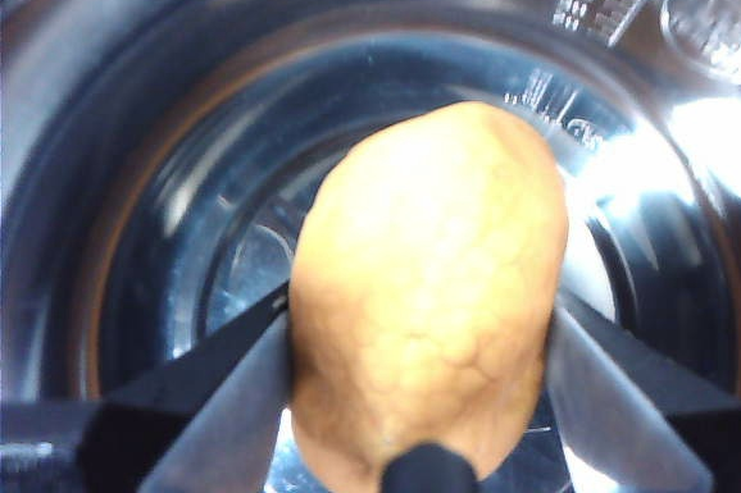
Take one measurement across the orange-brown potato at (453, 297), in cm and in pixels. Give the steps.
Actual size ~ 4.9 cm
Opposite edges: (290, 297), (554, 297)
Size in the image = 554 - 290 = 264 px
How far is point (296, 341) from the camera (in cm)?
10.9
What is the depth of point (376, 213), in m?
0.102
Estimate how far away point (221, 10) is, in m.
0.140
